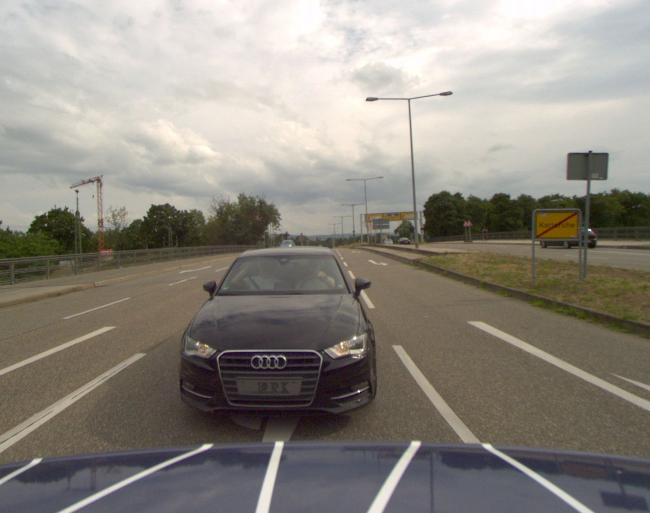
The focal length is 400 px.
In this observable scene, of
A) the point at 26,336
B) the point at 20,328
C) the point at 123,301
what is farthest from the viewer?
the point at 123,301

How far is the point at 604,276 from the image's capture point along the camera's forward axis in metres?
10.7

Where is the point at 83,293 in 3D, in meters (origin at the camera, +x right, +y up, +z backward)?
(-8.81, -1.32, -13.77)

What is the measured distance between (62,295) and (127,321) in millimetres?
6361

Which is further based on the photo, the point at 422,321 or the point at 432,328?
the point at 422,321

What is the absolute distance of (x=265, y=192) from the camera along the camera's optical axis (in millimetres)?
69662

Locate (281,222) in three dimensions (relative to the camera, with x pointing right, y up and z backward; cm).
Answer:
(-834, 637, -7399)

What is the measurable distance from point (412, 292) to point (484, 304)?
2295 mm

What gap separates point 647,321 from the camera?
22.3ft

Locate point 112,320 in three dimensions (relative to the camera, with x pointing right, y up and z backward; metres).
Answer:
(-4.80, -1.42, -8.65)

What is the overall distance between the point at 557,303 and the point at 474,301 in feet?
5.65

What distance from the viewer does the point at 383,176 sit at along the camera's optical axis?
205 ft

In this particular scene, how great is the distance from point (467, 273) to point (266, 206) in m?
57.6

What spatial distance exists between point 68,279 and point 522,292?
58.2 feet

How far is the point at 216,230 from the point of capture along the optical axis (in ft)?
229

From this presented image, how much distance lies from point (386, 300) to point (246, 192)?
63.2 metres

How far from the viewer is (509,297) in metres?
9.88

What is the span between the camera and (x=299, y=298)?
206 inches

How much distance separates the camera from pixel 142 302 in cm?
1093

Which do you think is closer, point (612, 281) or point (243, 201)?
point (612, 281)

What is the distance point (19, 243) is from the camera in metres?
67.3

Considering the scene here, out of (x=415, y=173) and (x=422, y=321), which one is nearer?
(x=422, y=321)

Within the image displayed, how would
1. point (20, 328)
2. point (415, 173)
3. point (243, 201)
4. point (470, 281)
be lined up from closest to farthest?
1. point (20, 328)
2. point (470, 281)
3. point (415, 173)
4. point (243, 201)
